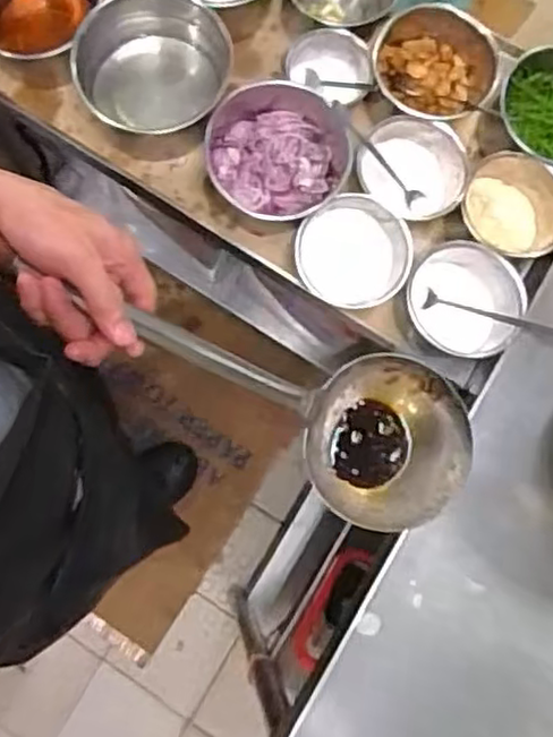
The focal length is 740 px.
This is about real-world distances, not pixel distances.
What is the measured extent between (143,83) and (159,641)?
1.091 metres

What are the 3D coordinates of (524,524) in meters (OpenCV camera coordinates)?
(0.237, 0.145, 0.801)

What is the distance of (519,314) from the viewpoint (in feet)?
2.644

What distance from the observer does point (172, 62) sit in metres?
0.826

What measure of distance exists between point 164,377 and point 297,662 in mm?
703

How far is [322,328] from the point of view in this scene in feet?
4.358

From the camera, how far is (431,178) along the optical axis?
2.847 feet

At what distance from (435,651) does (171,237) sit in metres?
0.857

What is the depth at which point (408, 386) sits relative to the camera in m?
0.688

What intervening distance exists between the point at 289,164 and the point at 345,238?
11.9cm

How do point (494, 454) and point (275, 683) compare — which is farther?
point (275, 683)

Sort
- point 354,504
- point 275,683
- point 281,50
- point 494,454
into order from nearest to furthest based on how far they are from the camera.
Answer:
point 354,504 → point 494,454 → point 281,50 → point 275,683

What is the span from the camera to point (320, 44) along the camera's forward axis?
2.712 ft

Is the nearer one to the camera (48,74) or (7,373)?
(7,373)

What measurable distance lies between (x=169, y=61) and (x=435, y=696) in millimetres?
713

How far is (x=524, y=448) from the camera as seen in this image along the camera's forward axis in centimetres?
80.7

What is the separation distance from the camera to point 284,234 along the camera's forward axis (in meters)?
0.869

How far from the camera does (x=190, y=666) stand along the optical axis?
1.532 m

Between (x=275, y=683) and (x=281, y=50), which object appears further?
(x=275, y=683)

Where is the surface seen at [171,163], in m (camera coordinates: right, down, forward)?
(-0.125, -0.247, 0.856)

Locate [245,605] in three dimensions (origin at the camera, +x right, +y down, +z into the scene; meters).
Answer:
(-0.063, 0.407, 1.404)

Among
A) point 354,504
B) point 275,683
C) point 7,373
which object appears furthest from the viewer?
point 275,683

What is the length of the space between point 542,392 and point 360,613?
0.282 m
